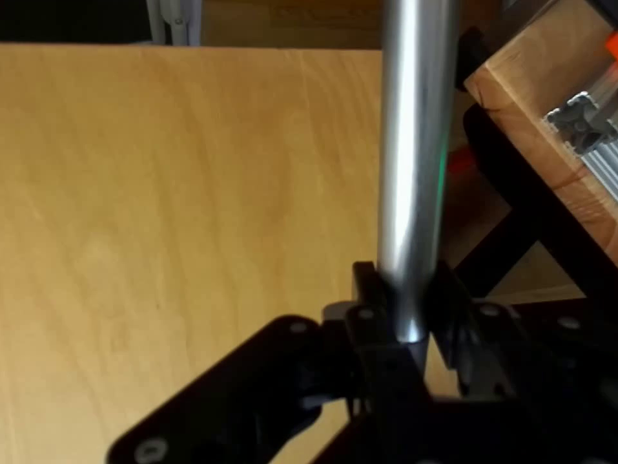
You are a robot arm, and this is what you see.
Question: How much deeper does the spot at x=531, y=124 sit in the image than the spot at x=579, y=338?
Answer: 21.3 centimetres.

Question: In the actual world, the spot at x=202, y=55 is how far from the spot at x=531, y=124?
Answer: 22.4 centimetres.

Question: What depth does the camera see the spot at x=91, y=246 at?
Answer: 22.7 centimetres.

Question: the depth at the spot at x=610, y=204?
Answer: 32.5 centimetres.

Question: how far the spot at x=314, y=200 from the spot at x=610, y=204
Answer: 21.7 centimetres.

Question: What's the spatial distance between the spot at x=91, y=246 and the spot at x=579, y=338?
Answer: 20.4 centimetres.

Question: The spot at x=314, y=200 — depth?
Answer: 25.8 centimetres.

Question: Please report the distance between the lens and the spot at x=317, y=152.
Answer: 26.3 centimetres.

